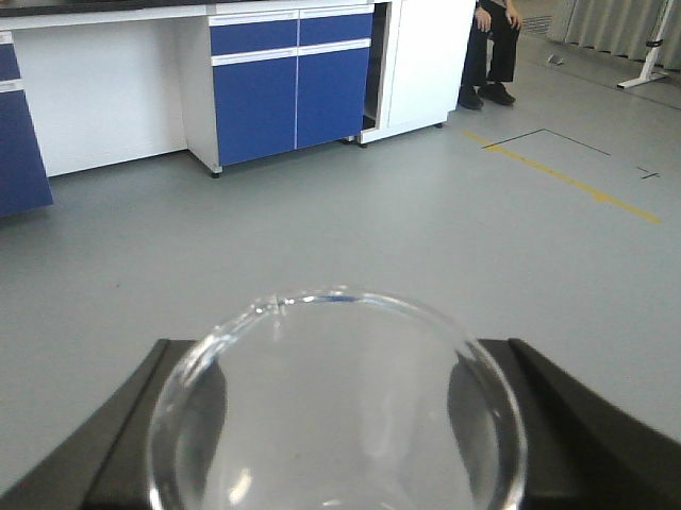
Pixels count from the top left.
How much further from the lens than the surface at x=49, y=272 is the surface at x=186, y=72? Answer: roughly 0.48 m
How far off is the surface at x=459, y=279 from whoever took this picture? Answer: roughly 1.82 m
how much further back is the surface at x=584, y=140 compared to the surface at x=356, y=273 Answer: roughly 1.13 m
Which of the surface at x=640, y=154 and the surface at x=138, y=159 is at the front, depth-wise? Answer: the surface at x=138, y=159
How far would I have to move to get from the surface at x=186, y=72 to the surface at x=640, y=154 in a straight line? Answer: roughly 2.32 m
